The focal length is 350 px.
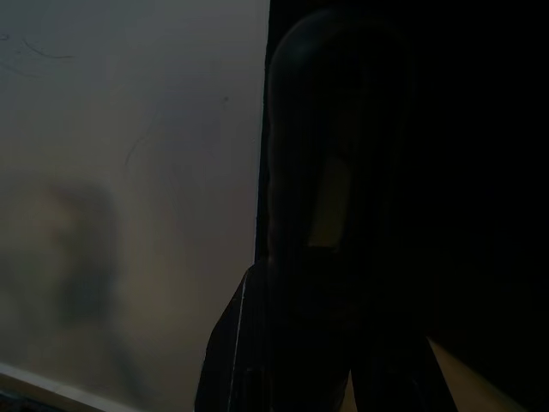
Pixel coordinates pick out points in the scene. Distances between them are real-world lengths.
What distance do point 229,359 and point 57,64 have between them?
29.8 cm

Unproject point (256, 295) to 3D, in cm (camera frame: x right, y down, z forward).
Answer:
(-0.4, 2.0, 7.4)

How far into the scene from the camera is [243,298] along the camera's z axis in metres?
0.075

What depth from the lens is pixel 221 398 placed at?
62 mm

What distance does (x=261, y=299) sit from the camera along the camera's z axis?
0.074m

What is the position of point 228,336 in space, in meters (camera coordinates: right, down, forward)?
(-0.009, 0.028, 0.071)

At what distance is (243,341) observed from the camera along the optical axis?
0.226 ft

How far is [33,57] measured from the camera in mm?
276

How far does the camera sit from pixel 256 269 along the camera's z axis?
78 millimetres

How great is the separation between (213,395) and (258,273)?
2.5 centimetres

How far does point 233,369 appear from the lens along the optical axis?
66 mm

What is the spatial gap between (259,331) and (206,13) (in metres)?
0.221

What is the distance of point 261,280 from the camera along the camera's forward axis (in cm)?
7.7

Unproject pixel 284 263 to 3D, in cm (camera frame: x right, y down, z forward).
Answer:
(0.2, 1.3, 7.5)

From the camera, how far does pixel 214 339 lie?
2.82 inches
